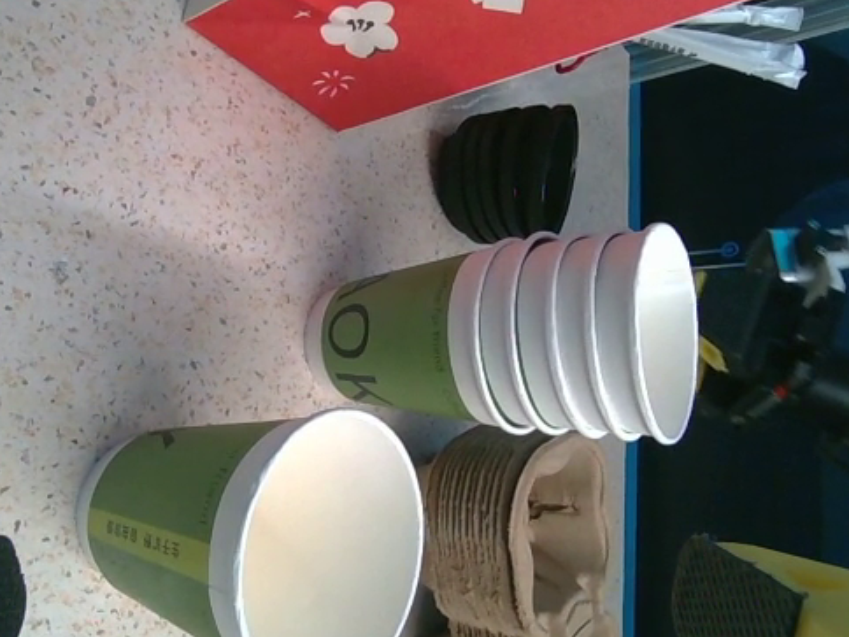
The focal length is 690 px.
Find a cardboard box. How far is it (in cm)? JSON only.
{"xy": [376, 9], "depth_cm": 29.9}
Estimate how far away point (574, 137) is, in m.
0.449
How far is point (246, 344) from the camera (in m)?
0.331
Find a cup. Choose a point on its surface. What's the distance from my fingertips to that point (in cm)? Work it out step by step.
Where the fingertips would meet: pixel (347, 574), depth ≈ 9.3 cm
Cup: pixel (242, 560), depth ≈ 18.0 cm
Ahead = object depth − fingertip depth = 18.0 − 9.3 = 8.7 cm
Right of the fingertips ≈ -2.6 cm
Down from the fingertips ≈ 2.8 cm
Straight-line distance = √(ahead² + right² + down²) = √(8.7² + (-2.6)² + 2.8²) = 9.5 cm
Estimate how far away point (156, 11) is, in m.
0.300
